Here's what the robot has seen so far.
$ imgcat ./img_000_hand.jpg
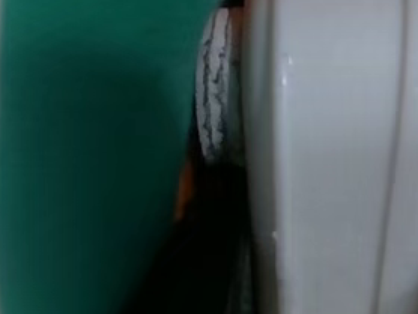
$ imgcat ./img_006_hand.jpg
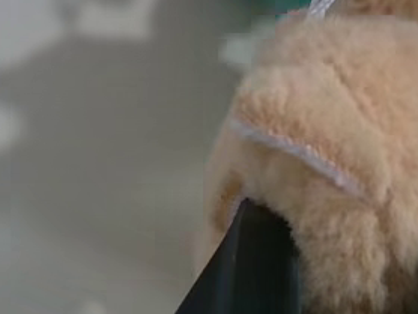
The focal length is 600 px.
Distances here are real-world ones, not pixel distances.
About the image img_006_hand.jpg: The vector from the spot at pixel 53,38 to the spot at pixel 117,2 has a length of 1.0in.
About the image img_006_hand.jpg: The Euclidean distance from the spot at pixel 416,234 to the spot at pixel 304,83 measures 0.9in.
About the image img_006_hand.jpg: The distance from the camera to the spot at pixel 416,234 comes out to 2.7in.
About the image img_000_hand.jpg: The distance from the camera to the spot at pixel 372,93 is 2.4in.
